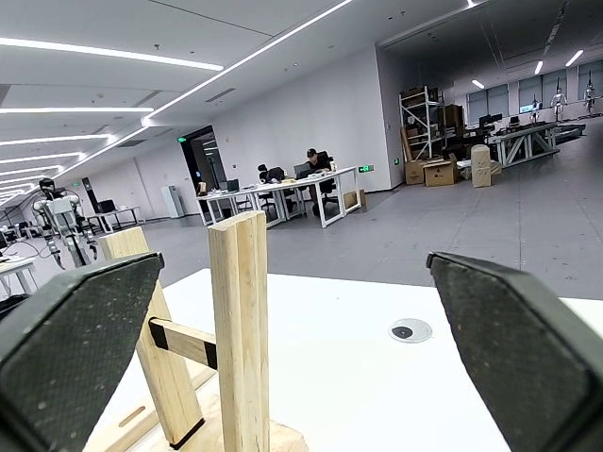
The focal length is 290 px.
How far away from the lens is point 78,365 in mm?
63

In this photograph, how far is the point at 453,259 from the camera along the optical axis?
0.084m

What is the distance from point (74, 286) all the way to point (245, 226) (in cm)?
10.9

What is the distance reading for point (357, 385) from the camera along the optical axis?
0.327 m

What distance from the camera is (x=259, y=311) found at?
0.638 ft

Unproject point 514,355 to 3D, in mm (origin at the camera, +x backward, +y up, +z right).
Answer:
(-64, -29, 48)

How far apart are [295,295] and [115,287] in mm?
524

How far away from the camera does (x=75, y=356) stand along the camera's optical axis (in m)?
0.062

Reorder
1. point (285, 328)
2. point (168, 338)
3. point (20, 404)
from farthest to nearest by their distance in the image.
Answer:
point (285, 328)
point (168, 338)
point (20, 404)

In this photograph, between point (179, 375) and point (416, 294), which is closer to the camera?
point (179, 375)

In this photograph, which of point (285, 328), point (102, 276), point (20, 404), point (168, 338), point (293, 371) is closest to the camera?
point (20, 404)

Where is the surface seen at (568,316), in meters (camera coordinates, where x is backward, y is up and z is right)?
(-0.058, -0.018, 0.054)

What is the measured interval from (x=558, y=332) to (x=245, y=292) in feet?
0.500

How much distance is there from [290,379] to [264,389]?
0.168 m

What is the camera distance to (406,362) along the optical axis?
13.61 inches

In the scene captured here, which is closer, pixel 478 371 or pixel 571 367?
pixel 571 367

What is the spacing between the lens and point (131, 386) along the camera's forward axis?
1.356 ft

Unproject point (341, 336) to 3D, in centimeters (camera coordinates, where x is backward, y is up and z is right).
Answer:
(-42.1, -16.6, 5.9)

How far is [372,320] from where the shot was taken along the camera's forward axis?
17.49 inches

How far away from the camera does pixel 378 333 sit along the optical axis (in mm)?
410

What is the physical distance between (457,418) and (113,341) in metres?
0.314

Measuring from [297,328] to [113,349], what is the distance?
0.419 meters

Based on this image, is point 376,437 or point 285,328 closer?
point 376,437
